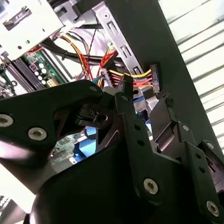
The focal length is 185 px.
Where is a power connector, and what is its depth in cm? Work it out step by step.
Position in the image: (153, 77)
Edges: (153, 64), (157, 94)
Size in pixels = sqrt((157 - 153)^2 + (94 - 64)^2) = 30 px
True size ≈ 2.5 cm
Depth = focal length * true size / size in pixels = 185 * 2.5 / 30 = 15.4 cm
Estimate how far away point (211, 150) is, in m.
0.115
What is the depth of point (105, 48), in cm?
32.1
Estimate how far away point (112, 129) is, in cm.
10.2
